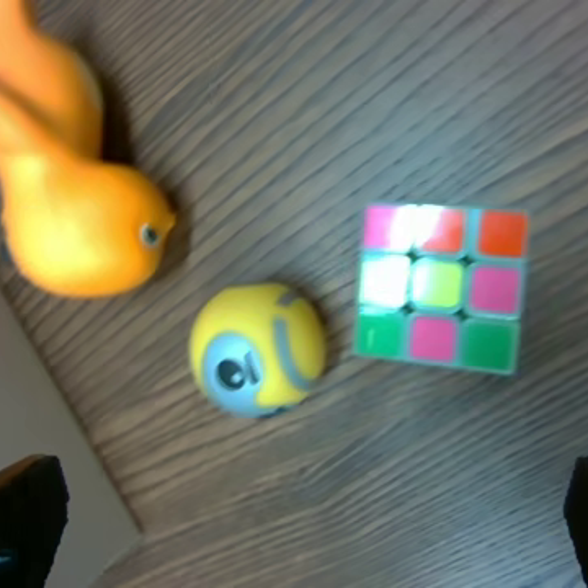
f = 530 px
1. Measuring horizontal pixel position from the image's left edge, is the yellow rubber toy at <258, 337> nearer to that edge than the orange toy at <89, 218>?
No.
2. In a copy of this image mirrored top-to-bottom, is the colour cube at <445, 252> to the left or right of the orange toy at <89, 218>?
Right.
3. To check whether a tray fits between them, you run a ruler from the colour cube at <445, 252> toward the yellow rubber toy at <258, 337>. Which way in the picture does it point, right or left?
Left.
